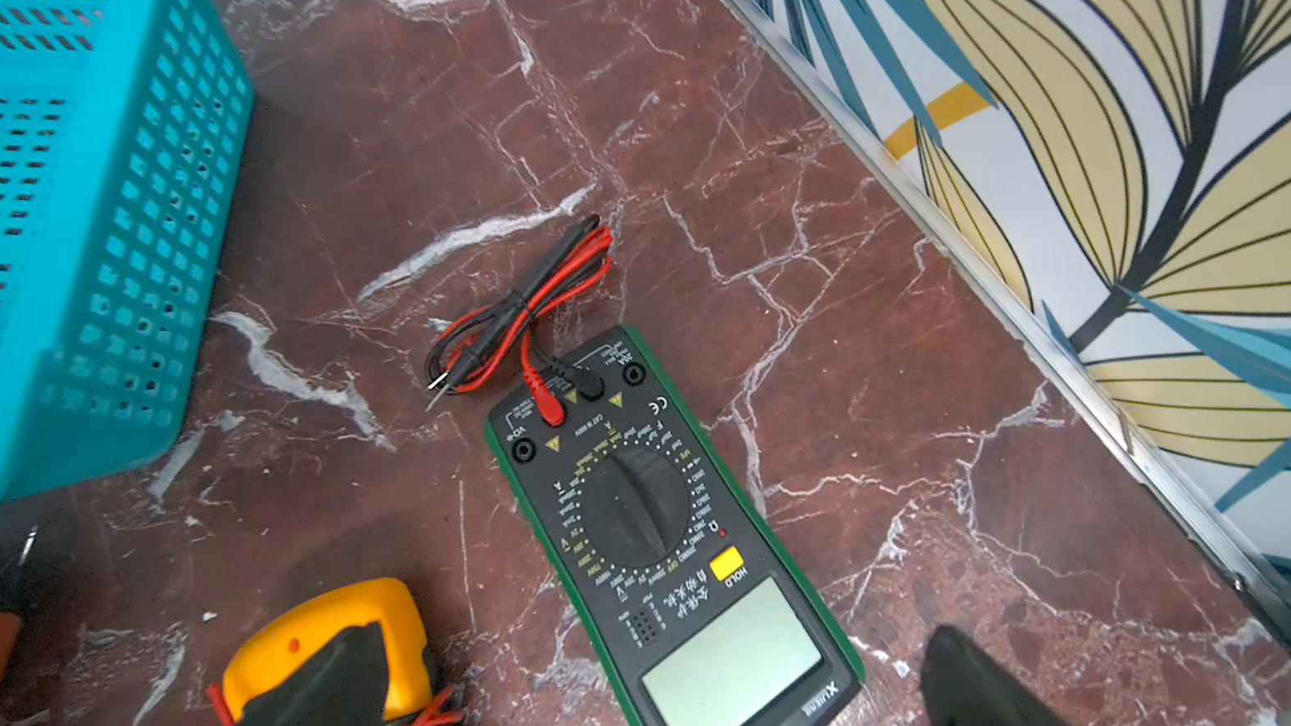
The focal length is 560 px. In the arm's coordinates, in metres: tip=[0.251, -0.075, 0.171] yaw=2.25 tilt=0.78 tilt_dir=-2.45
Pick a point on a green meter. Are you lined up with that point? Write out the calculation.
Green meter: pixel (733, 668)
Spot straight below the gripper: (650, 583)
Offset right in the image ≈ 0.032 m
Offset up in the image ≈ -0.029 m
Image right, in the arm's axes = (cos(yaw), sin(yaw)) = (cos(2.25), sin(2.25)) = (-0.628, 0.778)
Image up, in the arm's axes = (-sin(yaw), cos(yaw)) = (-0.778, -0.628)
Move = offset right × image right + offset up × image up = 0.032 × (-0.628, 0.778) + (-0.029) × (-0.778, -0.628) = (0.002, 0.043) m
Target = tip + move = (0.251, -0.075) + (0.002, 0.043) = (0.253, -0.032) m
Distance to move = √(0.002² + 0.043²) = 0.043 m
Lined up (within 0.02 m)? 0.043 ≥ 0.02, so no
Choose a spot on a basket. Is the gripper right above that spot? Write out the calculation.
Basket: pixel (60, 89)
Spot straight below the gripper: (650, 583)
Offset right in the image ≈ -0.329 m
Offset up in the image ≈ 0.232 m
Image right, in the arm's axes = (cos(yaw), sin(yaw)) = (cos(2.25), sin(2.25)) = (-0.628, 0.778)
Image up, in the arm's axes = (-sin(yaw), cos(yaw)) = (-0.778, -0.628)
Move = offset right × image right + offset up × image up = -0.329 × (-0.628, 0.778) + 0.232 × (-0.778, -0.628) = (0.026, -0.402) m
Target = tip + move = (0.251, -0.075) + (0.026, -0.402) = (0.277, -0.477) m
Distance to move = √(0.026² + (-0.402)²) = 0.403 m
Lined up (within 0.02 m)? 0.403 ≥ 0.02, so no
